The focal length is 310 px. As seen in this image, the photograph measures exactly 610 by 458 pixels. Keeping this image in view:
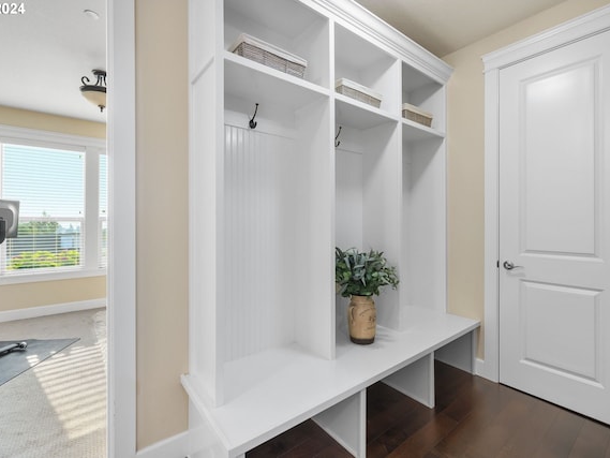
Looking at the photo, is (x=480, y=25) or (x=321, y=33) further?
(x=480, y=25)

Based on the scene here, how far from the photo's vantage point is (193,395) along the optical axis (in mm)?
1372

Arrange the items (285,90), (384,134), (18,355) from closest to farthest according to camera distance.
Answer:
(285,90)
(384,134)
(18,355)

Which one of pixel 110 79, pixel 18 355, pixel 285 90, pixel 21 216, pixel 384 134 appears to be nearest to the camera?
pixel 110 79

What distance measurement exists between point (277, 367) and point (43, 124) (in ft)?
15.7

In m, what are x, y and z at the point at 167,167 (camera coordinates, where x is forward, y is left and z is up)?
(1.50, 0.64, 0.29)

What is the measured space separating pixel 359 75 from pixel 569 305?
202 centimetres

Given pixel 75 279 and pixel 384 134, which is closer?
pixel 384 134

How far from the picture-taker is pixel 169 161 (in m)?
1.50

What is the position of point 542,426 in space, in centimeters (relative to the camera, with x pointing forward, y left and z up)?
(167, -133, -110)

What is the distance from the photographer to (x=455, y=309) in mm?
2412

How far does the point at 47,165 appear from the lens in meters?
4.38

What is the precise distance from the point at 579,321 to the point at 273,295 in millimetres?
1830

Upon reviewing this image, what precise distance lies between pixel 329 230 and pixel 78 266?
14.9 ft

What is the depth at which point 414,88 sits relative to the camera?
2.58 meters

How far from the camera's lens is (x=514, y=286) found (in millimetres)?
2060

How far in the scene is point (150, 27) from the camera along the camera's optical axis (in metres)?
1.46

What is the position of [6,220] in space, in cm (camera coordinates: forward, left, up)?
(290, 264, 8)

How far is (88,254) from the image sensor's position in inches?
184

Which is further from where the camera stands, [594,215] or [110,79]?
[594,215]

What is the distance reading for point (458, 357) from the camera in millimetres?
2369

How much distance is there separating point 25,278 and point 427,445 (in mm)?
5046

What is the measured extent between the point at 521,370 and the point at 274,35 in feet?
8.63
